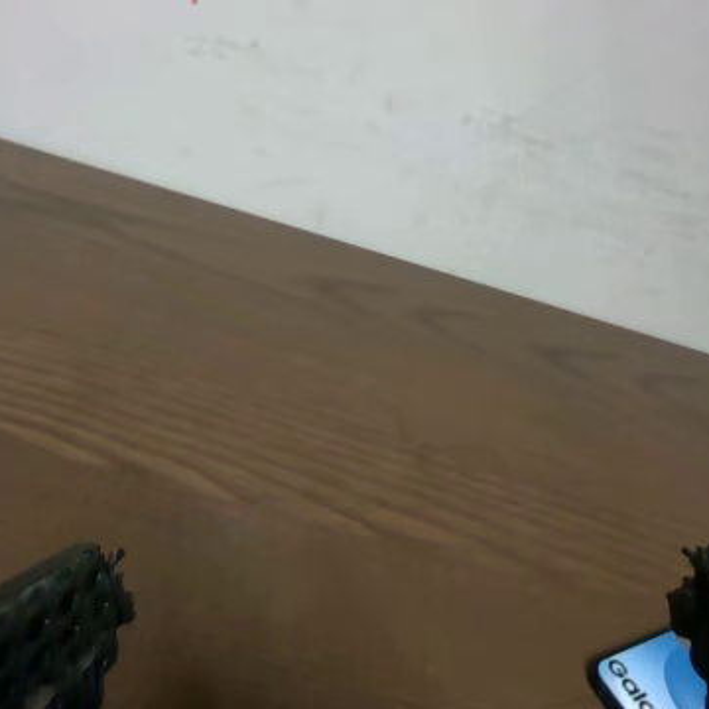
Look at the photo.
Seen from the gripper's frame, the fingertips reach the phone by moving 112 mm right, 186 mm down and 124 mm forward.
